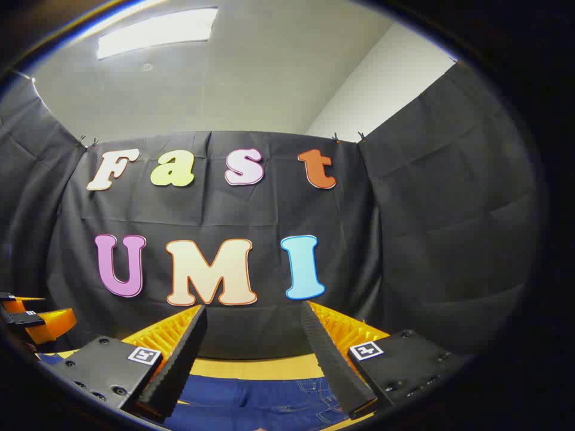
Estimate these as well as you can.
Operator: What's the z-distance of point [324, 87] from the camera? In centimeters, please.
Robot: Somewhere near 172.3 cm.
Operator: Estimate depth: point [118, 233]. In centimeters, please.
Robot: The depth is 54.1 cm.
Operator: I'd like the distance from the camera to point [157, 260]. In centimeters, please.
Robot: 57.1 cm from the camera.
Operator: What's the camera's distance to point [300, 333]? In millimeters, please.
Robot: About 676 mm.
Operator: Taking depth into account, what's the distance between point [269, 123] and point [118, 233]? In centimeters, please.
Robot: I get 230.0 cm.
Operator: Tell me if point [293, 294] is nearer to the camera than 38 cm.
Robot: No
